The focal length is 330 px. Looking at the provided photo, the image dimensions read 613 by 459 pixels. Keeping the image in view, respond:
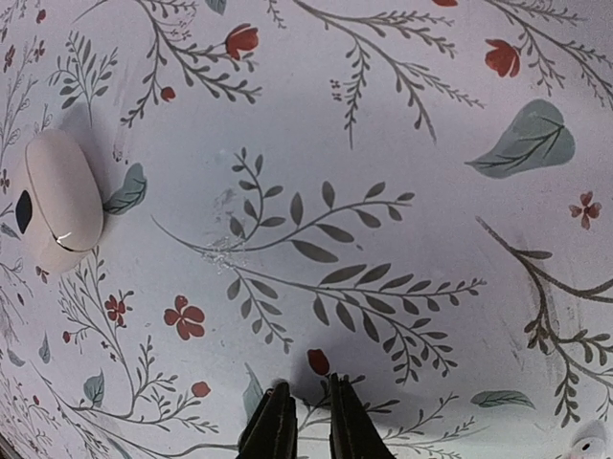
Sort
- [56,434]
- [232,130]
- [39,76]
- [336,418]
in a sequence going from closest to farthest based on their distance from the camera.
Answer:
[336,418] → [232,130] → [39,76] → [56,434]

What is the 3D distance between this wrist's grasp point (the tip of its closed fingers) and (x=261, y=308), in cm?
3.2

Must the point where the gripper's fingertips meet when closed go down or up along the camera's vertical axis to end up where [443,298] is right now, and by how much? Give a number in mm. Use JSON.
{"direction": "up", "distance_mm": 33}

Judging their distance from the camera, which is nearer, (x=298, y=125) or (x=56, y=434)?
(x=298, y=125)

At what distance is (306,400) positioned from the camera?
0.097 metres

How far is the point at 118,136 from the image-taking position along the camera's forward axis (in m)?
0.104

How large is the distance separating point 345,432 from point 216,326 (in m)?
0.055

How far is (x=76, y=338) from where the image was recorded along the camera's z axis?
0.124 m

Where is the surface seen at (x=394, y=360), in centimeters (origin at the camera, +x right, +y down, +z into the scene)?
(2.5, 3.9, 8.9)

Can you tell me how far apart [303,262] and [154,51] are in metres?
0.091

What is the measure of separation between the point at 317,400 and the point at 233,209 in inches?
2.62

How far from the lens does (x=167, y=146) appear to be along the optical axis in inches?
3.88

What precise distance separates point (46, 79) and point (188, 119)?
0.326ft

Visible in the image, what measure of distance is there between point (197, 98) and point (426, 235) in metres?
0.080

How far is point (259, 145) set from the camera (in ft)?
0.299

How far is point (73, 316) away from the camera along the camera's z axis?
122mm

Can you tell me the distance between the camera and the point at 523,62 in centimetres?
7.0

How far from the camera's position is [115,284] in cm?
11.2

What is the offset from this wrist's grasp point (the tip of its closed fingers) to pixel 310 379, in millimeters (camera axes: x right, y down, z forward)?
(0, -4, 3)

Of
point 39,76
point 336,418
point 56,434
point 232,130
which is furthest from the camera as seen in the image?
point 56,434

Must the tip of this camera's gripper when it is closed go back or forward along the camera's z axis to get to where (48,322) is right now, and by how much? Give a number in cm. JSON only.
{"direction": "forward", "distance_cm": 3.7}

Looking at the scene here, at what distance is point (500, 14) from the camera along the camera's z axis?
70mm

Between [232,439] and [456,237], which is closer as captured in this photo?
[456,237]

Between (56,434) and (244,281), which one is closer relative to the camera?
(244,281)

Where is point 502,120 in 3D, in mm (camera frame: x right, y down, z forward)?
(53, -29, 74)

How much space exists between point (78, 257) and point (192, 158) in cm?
5.9

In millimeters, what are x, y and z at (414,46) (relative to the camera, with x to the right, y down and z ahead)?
(29, -50, 78)
